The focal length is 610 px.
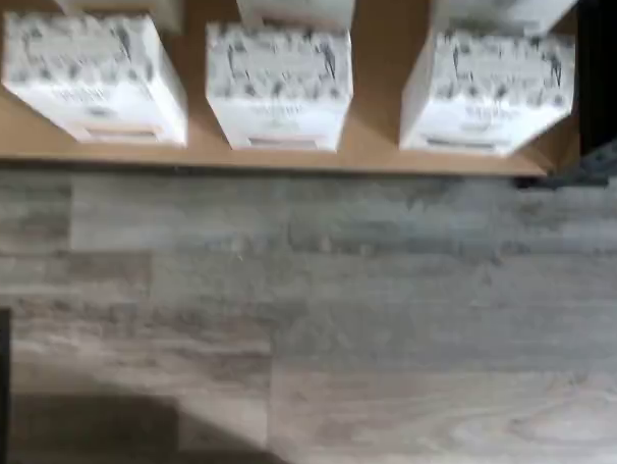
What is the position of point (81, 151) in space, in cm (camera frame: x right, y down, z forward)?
(-25.3, -8.9, 69.1)

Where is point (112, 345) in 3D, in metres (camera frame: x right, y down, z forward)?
(-0.233, 0.135, 0.733)

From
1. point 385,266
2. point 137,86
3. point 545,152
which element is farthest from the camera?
point 385,266

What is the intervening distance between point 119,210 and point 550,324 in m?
0.542

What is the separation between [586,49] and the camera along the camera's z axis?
71.0 centimetres

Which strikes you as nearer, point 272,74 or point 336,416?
point 272,74

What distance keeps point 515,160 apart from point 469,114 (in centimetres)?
17.4

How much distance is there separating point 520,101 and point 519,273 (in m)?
0.296

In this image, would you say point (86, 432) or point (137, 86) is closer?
point (137, 86)

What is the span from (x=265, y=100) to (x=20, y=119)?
0.333 m

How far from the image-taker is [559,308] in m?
0.748

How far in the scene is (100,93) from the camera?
20.87 inches

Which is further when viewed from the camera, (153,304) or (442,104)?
(153,304)

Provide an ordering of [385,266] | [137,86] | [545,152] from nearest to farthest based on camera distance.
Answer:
[137,86] → [545,152] → [385,266]

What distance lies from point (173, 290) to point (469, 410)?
0.383 metres

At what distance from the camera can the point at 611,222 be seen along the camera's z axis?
2.504 ft

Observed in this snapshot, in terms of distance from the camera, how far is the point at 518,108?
20.60 inches

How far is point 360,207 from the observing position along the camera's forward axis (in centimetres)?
75.9

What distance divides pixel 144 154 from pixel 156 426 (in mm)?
316

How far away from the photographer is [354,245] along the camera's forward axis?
752 millimetres

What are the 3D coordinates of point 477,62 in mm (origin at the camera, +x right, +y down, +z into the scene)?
(140, -140, 514)

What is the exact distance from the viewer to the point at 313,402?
72.7 centimetres

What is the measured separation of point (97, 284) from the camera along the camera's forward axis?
74.2 centimetres
